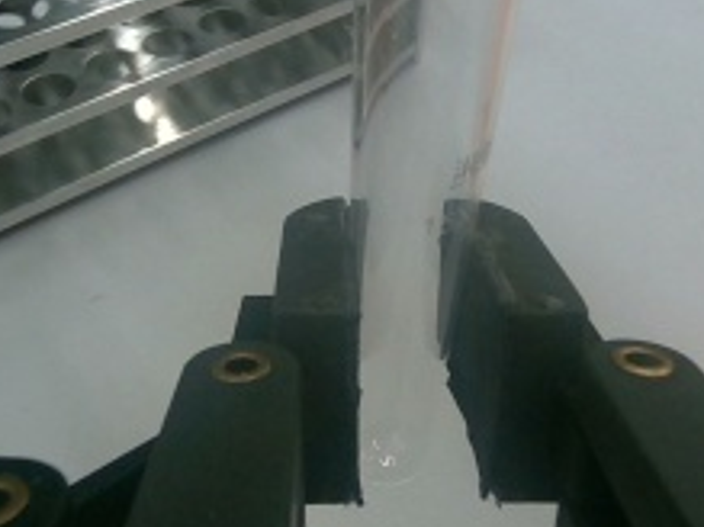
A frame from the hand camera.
Question: Now determine: pixel column 416, row 78 or pixel column 242, row 255, which is farther from the camera?
Answer: That would be pixel column 242, row 255.

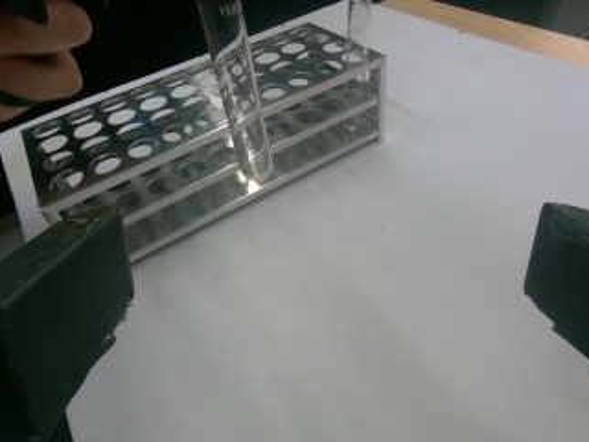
Question: Now determine: pixel column 275, row 415 or the metal rack seen at column 186, row 129, which is farther from the camera?
Answer: That would be the metal rack seen at column 186, row 129.

